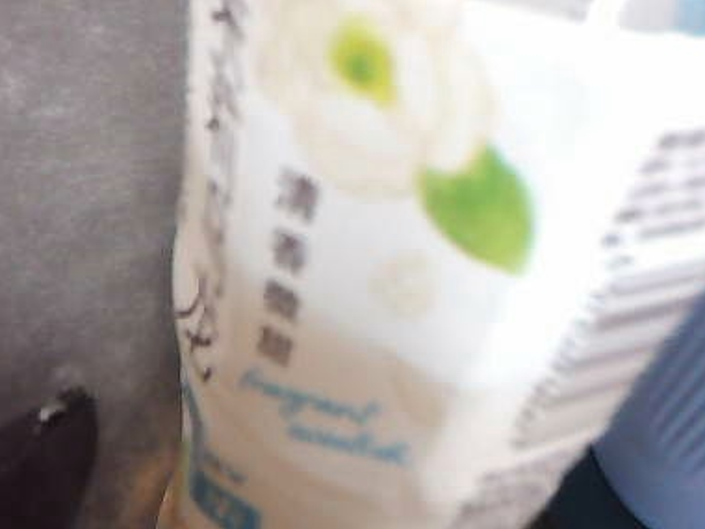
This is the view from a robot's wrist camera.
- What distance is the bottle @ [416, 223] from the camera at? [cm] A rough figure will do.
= 7
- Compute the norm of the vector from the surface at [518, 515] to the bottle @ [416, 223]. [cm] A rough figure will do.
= 7
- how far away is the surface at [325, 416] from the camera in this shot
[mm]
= 94
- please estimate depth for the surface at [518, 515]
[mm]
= 118
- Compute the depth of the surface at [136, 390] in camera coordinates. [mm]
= 218
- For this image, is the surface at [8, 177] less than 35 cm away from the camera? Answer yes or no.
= Yes
